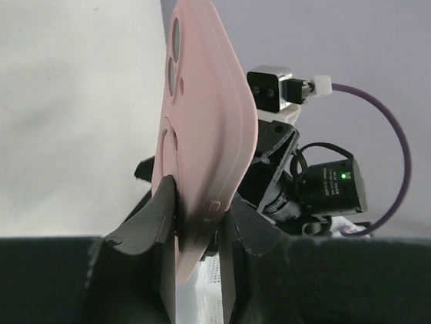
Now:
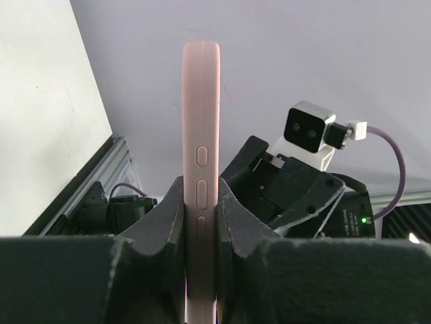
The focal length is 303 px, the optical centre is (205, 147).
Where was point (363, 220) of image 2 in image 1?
moved
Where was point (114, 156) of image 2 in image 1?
hidden
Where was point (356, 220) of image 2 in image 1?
moved
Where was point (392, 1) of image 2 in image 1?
out of view
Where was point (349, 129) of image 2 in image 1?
moved
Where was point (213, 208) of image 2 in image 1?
on the gripper
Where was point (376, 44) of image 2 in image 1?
out of view
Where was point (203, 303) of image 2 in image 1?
moved
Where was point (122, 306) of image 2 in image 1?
on the gripper
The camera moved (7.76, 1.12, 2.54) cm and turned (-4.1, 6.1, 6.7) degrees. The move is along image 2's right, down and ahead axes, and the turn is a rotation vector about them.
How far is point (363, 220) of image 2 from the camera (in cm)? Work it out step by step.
Same point in image 1: it moved, so can't triangulate
Estimated depth ≈ 32.6 cm
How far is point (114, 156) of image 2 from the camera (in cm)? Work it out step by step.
Same point in image 1: hidden, so can't triangulate
Estimated depth ≈ 77.8 cm
